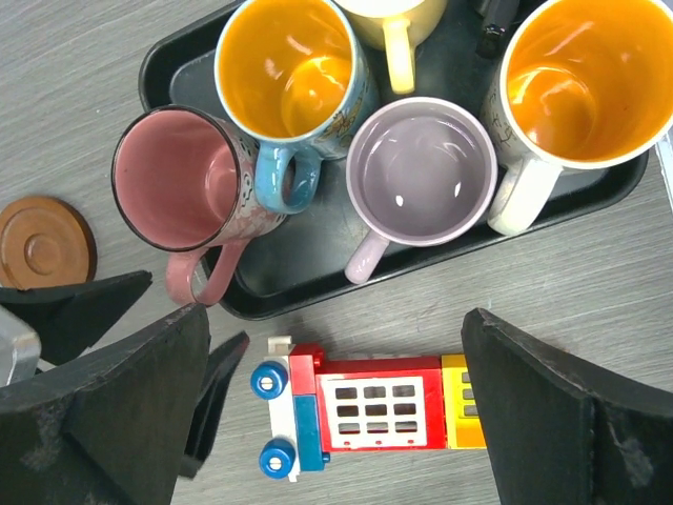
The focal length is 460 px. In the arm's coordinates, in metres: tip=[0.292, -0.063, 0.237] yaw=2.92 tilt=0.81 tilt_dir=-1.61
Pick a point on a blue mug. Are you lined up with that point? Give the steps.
Blue mug: pixel (294, 79)
Where the gripper would land, going straight down: (390, 260)
Gap right in the image ≈ -0.078 m
Gap up in the image ≈ 0.144 m
Image right, in the arm's axes = (cos(yaw), sin(yaw)) = (cos(2.92), sin(2.92)) = (-0.976, 0.220)
Image up, in the arm's axes = (-sin(yaw), cos(yaw)) = (-0.220, -0.976)
Move = gap right × image right + gap up × image up = -0.078 × (-0.976, 0.220) + 0.144 × (-0.220, -0.976) = (0.044, -0.158) m
Target = tip + move = (0.292, -0.063) + (0.044, -0.158) = (0.336, -0.221) m
Distance to move = √(0.044² + (-0.158)²) = 0.164 m
Lined up (within 0.02 m)? 0.164 ≥ 0.02, so no
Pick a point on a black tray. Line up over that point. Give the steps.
Black tray: pixel (288, 276)
Where the gripper would land, going straight down: (390, 260)
Gap right in the image ≈ -0.089 m
Gap up in the image ≈ -0.016 m
Image right, in the arm's axes = (cos(yaw), sin(yaw)) = (cos(2.92), sin(2.92)) = (-0.976, 0.220)
Image up, in the arm's axes = (-sin(yaw), cos(yaw)) = (-0.220, -0.976)
Move = gap right × image right + gap up × image up = -0.089 × (-0.976, 0.220) + (-0.016) × (-0.220, -0.976) = (0.090, -0.004) m
Target = tip + move = (0.292, -0.063) + (0.090, -0.004) = (0.382, -0.067) m
Distance to move = √(0.090² + (-0.004)²) = 0.090 m
Already lined up (within 0.02 m)? 0.090 ≥ 0.02, so no
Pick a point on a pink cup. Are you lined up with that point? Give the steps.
Pink cup: pixel (183, 165)
Where the gripper would land, going straight down: (390, 260)
Gap right in the image ≈ -0.150 m
Gap up in the image ≈ 0.073 m
Image right, in the arm's axes = (cos(yaw), sin(yaw)) = (cos(2.92), sin(2.92)) = (-0.976, 0.220)
Image up, in the arm's axes = (-sin(yaw), cos(yaw)) = (-0.220, -0.976)
Move = gap right × image right + gap up × image up = -0.150 × (-0.976, 0.220) + 0.073 × (-0.220, -0.976) = (0.130, -0.104) m
Target = tip + move = (0.292, -0.063) + (0.130, -0.104) = (0.422, -0.167) m
Distance to move = √(0.130² + (-0.104)²) = 0.166 m
Lined up (within 0.02 m)? 0.166 ≥ 0.02, so no
